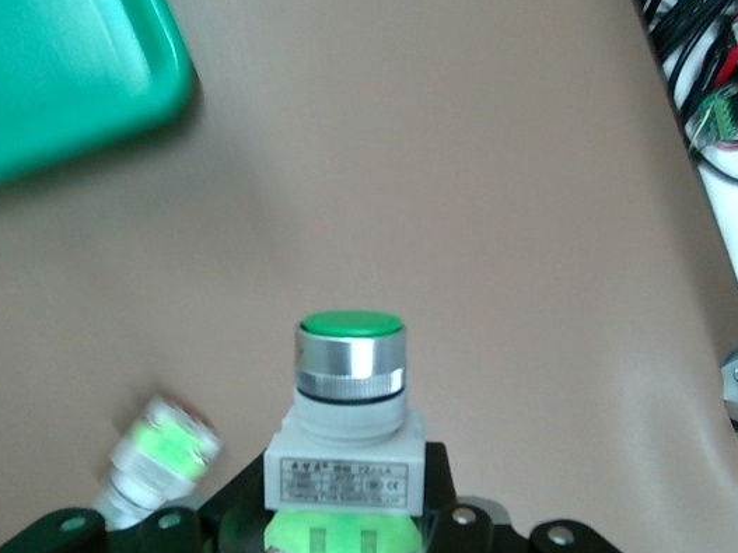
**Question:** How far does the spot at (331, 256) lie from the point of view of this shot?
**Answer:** 31.8 centimetres

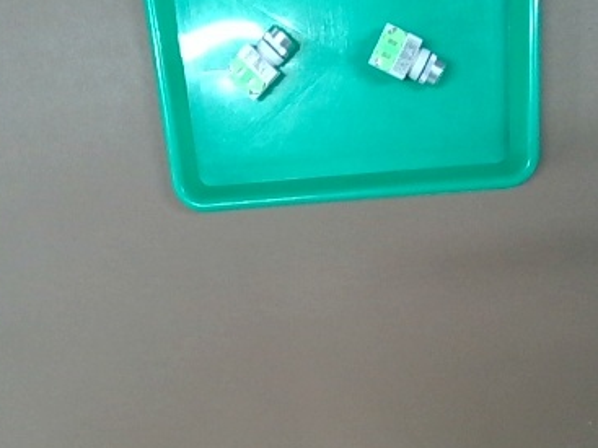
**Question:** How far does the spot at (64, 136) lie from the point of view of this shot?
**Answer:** 62.7 centimetres

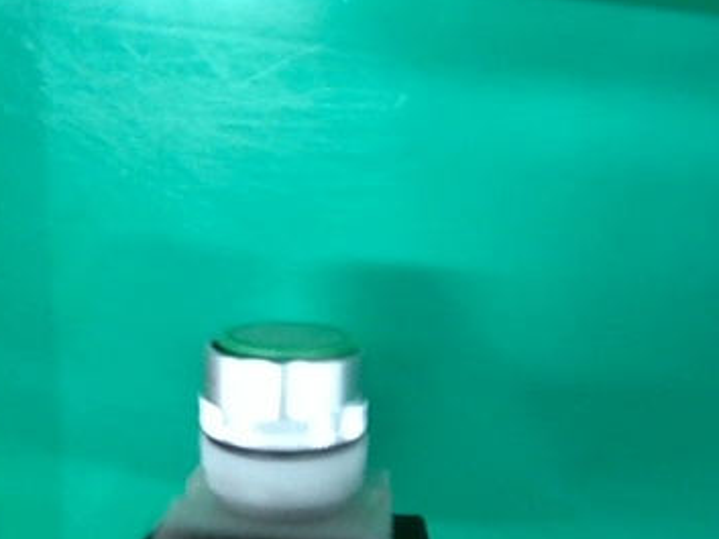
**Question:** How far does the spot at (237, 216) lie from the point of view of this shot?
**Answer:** 17.2 centimetres

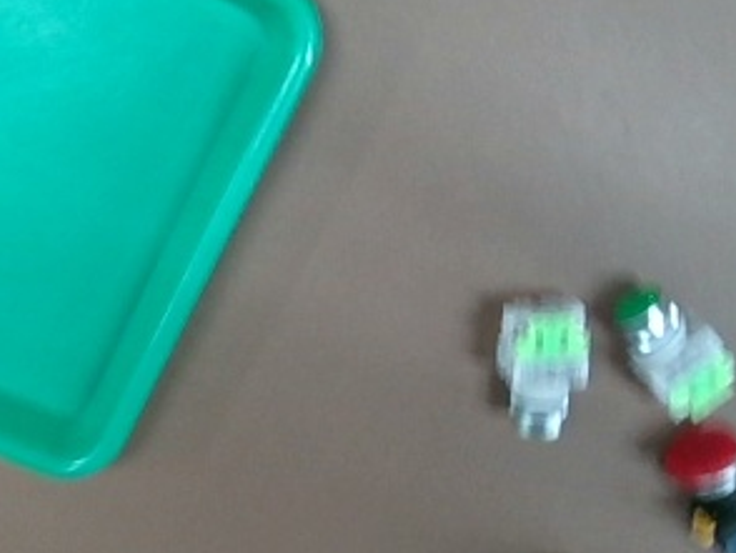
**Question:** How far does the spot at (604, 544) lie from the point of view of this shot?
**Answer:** 53.6 centimetres

